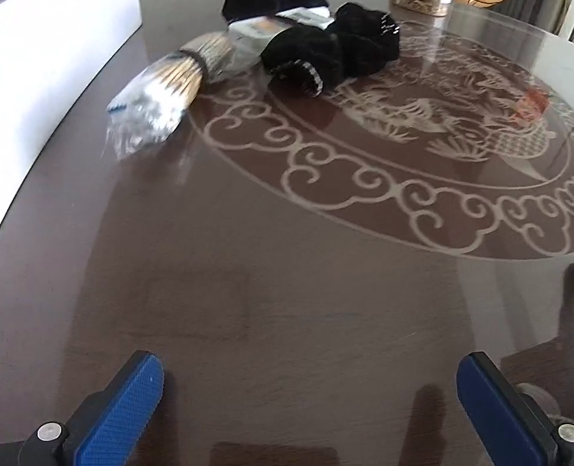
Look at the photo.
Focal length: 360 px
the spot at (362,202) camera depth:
7 inches
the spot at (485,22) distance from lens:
16 inches
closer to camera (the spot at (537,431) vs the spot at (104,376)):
The spot at (537,431)
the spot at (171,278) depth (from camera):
6 inches
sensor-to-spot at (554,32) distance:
63 inches
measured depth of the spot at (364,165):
7 inches
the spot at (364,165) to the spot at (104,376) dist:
6 inches
